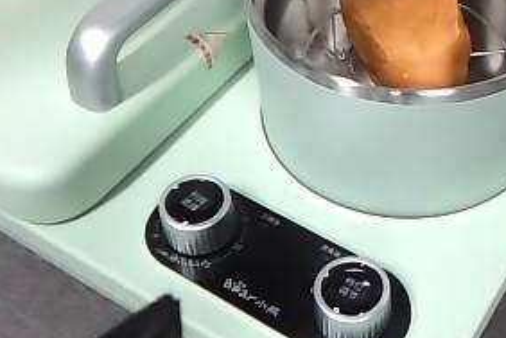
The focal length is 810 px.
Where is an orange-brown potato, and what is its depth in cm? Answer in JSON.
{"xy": [410, 33], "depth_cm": 36.4}
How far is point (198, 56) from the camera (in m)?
0.420
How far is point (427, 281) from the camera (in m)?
0.366
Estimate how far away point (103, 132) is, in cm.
38.1
